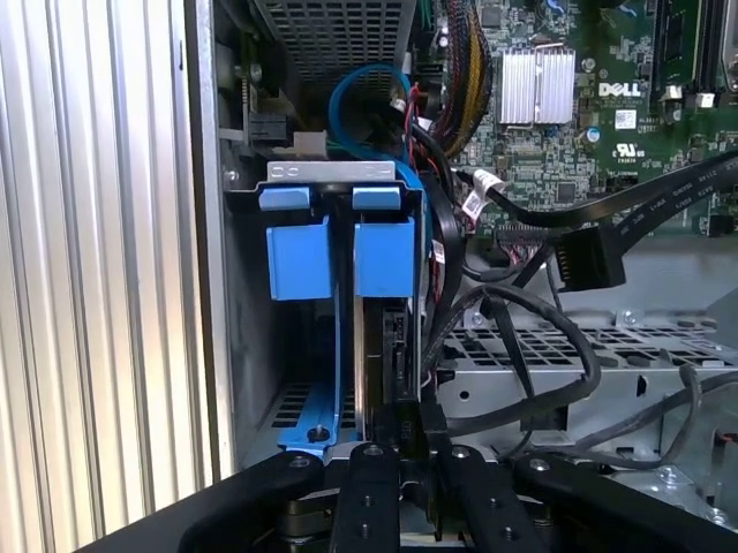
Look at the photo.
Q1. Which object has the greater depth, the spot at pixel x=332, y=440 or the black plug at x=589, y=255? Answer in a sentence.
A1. The more distant is the spot at pixel x=332, y=440.

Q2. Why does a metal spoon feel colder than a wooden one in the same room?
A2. Metal conducts heat away from your hand faster than wood does.

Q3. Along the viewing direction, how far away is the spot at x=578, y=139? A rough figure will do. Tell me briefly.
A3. Looks like 29 centimetres.

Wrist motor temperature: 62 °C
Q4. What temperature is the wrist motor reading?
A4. 62 °C

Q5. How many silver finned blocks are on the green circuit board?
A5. There is one silver finned block on the green circuit board.

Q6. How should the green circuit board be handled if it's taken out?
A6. By its edges, with static protection

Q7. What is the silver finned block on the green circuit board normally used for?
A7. Drawing heat away from a chip

